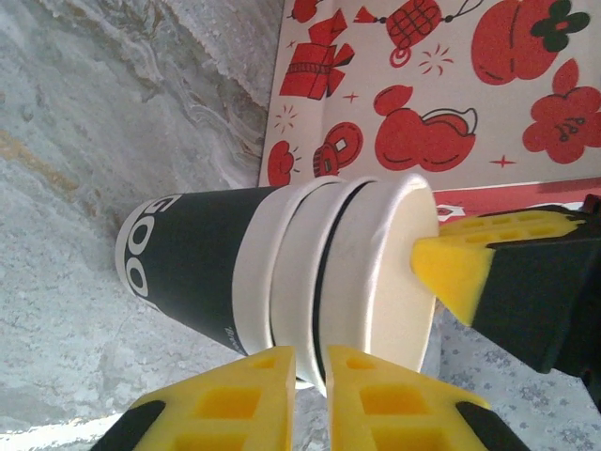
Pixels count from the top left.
The depth of point (36,161) exceeds that of point (566,291) by 0.043 m.
Along the camera's viewing axis, point (576,149) is 0.174 m out.
In camera coordinates, point (239,48) has a depth of 0.285 m.
The distance of point (566,291) from point (532,95) is about 0.113 m.
Measured point to point, point (239,48) and point (329,198) are 0.217 m apart.
Checking point (532,95) against point (329,198), the farther from the camera turns out to be point (532,95).
